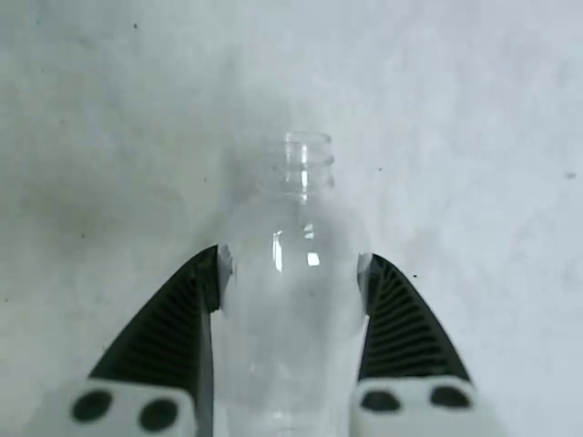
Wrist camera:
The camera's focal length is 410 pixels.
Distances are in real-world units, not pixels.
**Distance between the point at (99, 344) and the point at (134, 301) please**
I'd say 2.4 cm.

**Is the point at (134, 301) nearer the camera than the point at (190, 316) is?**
No.

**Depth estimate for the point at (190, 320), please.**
10.1 cm.

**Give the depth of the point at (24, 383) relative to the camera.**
Around 16.5 cm.

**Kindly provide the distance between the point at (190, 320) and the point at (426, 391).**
My estimate is 5.6 cm.

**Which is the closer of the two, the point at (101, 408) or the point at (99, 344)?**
The closer one is the point at (101, 408).

